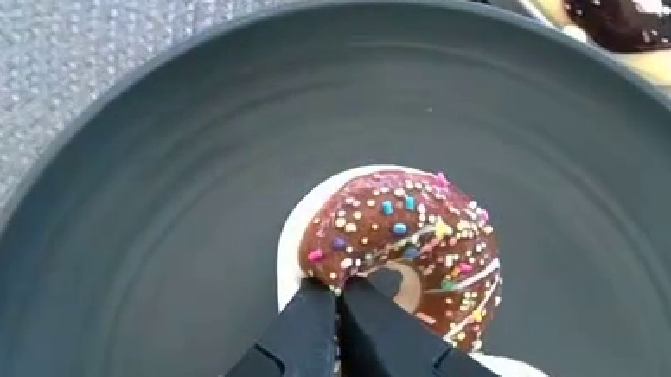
**Question:** Give a pixel on the dark grey plate, and its distance along the optical axis in centimetres.
**Answer:** x=127, y=239, 13.0 cm

**Question:** Which one is closer to the lens, the point at x=159, y=345 or the point at x=609, y=49, in this image?
**Answer:** For the point at x=159, y=345 versus the point at x=609, y=49, closer to the camera is the point at x=159, y=345.

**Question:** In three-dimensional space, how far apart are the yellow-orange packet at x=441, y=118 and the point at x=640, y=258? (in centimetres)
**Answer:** I don't see any yellow-orange packet in this image.

